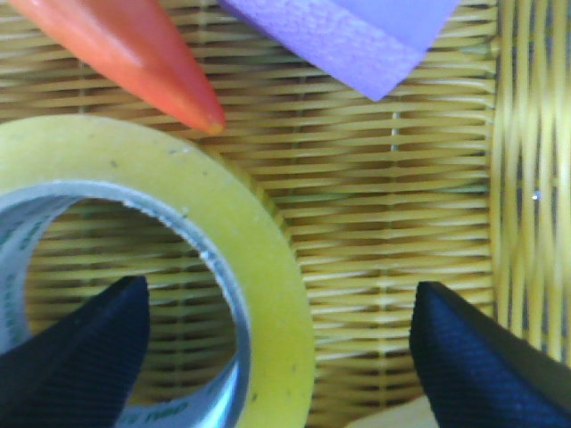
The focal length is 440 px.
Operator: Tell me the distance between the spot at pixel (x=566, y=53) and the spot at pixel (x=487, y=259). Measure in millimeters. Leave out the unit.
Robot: 68
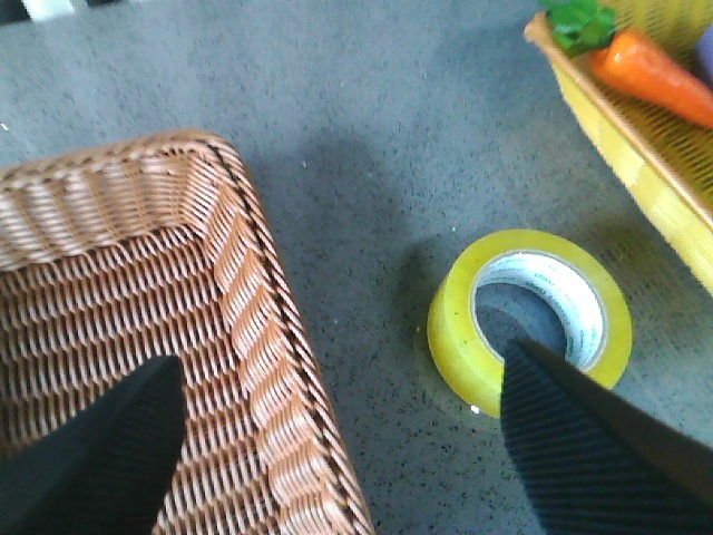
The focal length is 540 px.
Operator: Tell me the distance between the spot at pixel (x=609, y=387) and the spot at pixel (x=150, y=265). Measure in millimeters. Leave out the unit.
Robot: 283
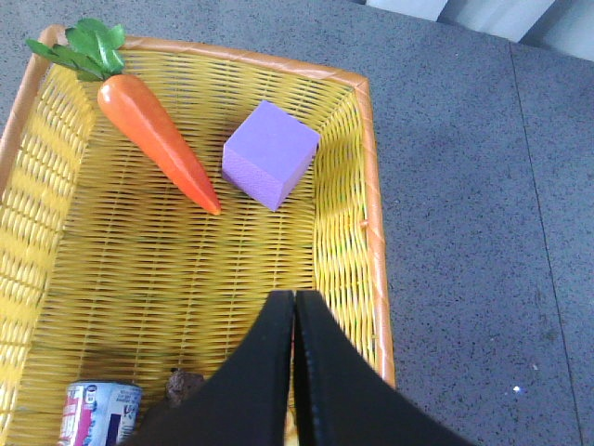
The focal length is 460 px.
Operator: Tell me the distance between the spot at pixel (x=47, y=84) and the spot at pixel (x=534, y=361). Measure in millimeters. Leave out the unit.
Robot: 483
